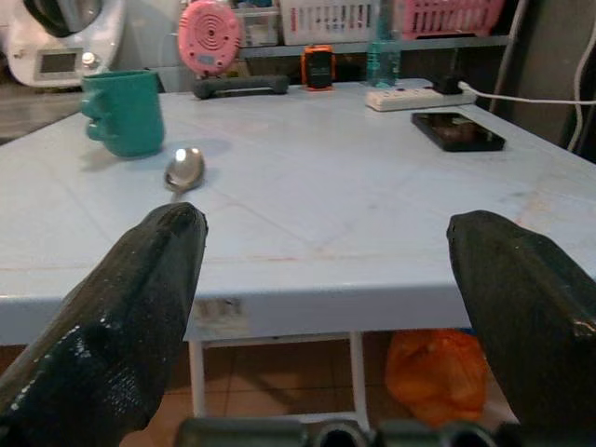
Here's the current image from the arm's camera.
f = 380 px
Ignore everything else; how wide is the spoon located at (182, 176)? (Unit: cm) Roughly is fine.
4 cm
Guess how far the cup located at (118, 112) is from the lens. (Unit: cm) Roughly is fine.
42 cm
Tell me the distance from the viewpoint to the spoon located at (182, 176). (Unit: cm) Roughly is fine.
37 cm
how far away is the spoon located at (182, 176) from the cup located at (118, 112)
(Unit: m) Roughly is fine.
0.13 m
